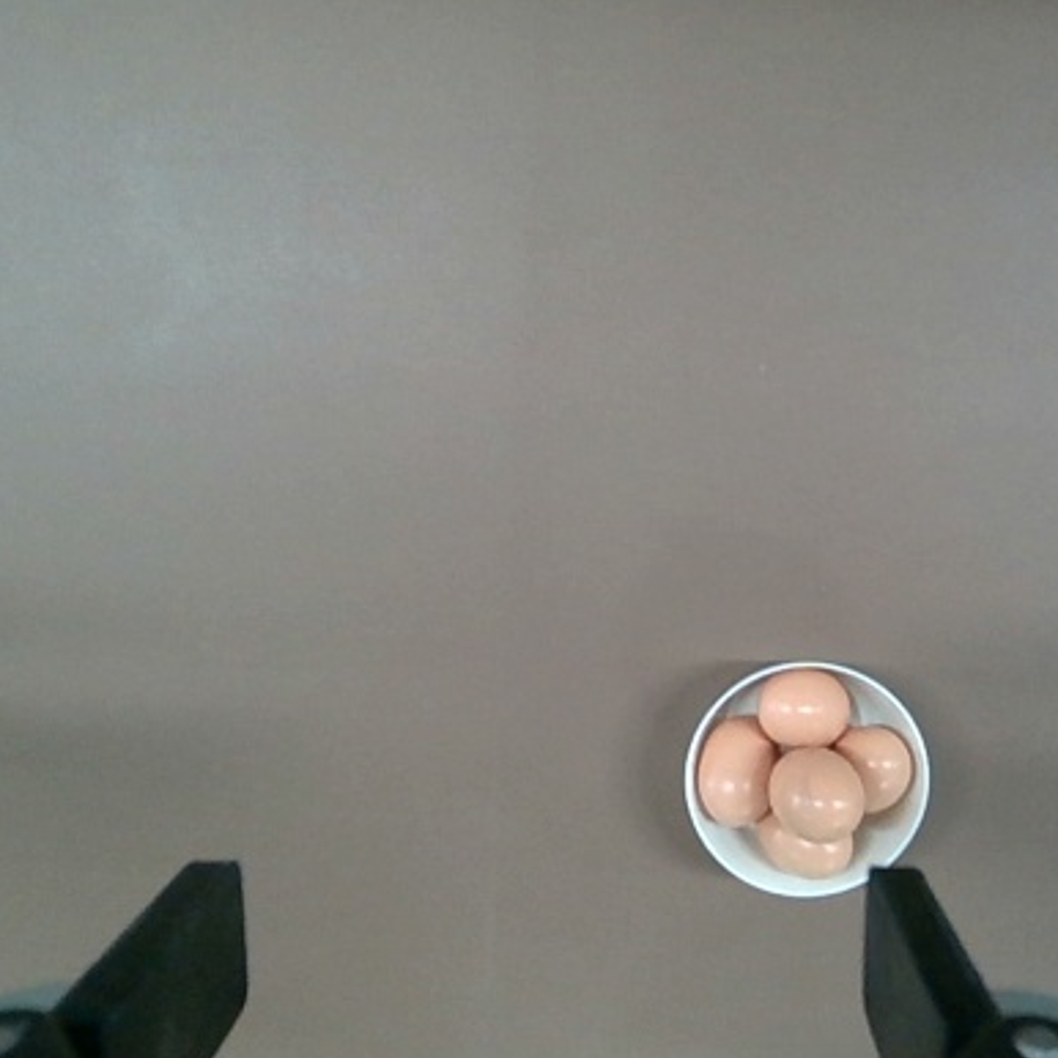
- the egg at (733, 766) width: 1.4 inches
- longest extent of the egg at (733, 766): 2.1 inches
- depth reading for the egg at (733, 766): 20.3 inches
